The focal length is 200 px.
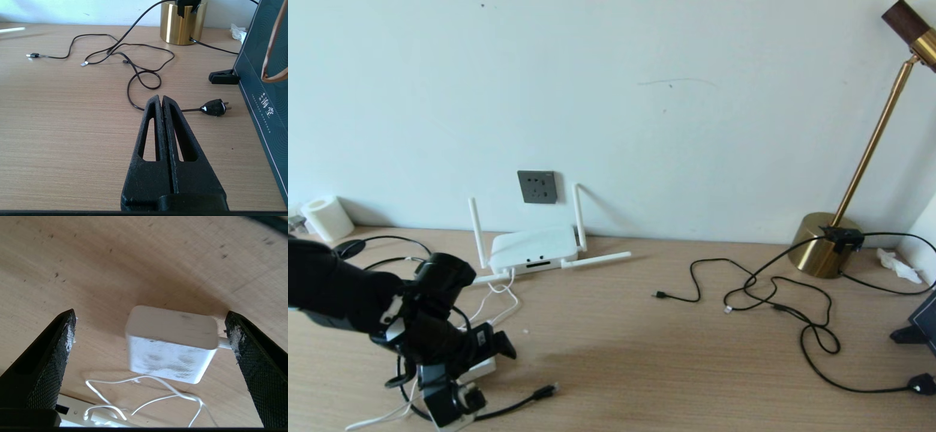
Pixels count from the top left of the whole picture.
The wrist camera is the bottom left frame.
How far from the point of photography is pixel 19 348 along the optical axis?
0.683ft

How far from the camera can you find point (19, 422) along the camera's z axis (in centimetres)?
5.2

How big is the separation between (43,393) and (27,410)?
18mm

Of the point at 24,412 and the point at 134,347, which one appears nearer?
the point at 24,412

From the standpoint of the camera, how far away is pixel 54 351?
0.272ft

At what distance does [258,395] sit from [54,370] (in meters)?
0.09

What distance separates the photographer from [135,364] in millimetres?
125

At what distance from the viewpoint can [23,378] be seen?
6.7cm

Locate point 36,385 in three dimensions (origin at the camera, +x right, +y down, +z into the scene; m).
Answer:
(-0.038, 0.022, 0.066)

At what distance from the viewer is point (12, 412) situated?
0.05 meters

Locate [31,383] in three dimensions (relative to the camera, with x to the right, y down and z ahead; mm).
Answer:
(-39, 21, 65)

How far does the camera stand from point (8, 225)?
4.28 inches

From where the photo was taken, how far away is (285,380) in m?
0.07

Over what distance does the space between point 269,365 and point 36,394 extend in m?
0.09
